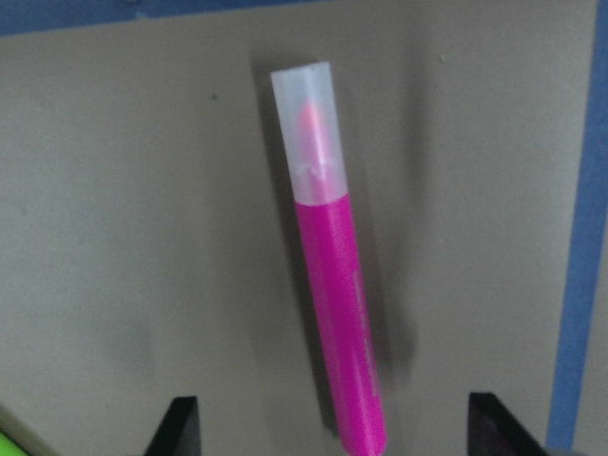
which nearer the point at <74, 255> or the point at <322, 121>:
the point at <322, 121>
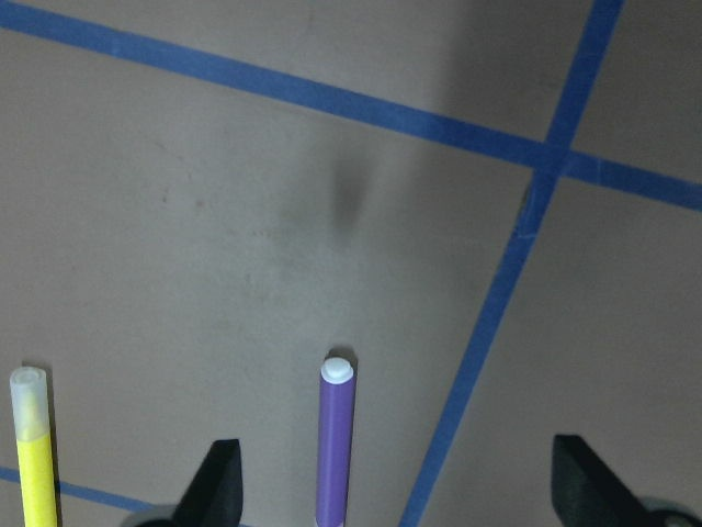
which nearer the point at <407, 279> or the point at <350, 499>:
the point at <407, 279>
